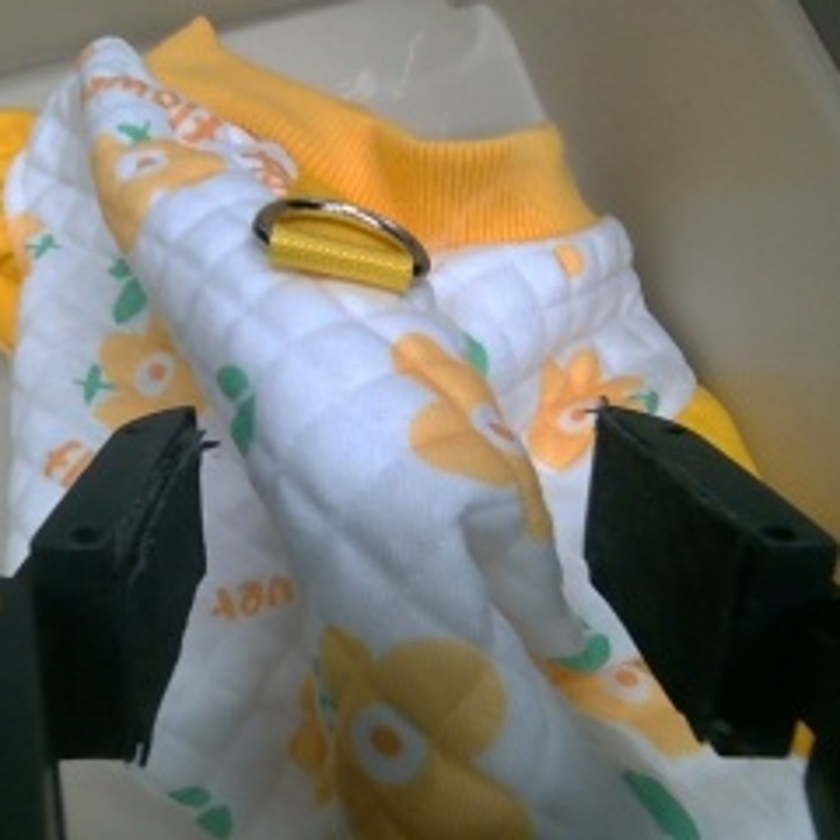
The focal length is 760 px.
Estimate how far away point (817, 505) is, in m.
0.140
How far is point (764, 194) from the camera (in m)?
0.134
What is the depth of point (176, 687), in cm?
13.1
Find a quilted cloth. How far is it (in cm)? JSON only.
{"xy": [414, 694], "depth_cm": 7.7}
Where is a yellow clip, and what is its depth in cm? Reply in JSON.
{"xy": [351, 246], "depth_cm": 10.4}
